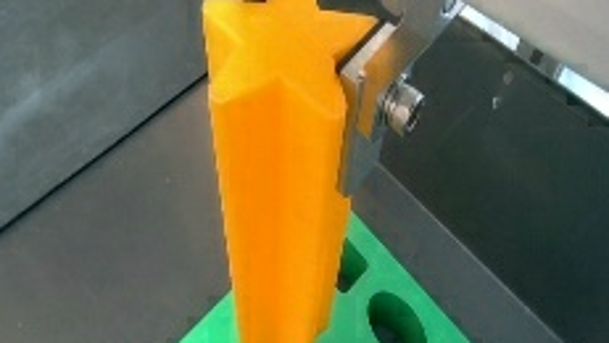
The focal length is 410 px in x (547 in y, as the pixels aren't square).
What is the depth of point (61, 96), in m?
0.504
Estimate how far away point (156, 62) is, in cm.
53.4
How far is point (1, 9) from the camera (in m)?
0.582
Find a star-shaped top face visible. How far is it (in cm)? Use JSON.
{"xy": [283, 38], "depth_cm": 12.2}
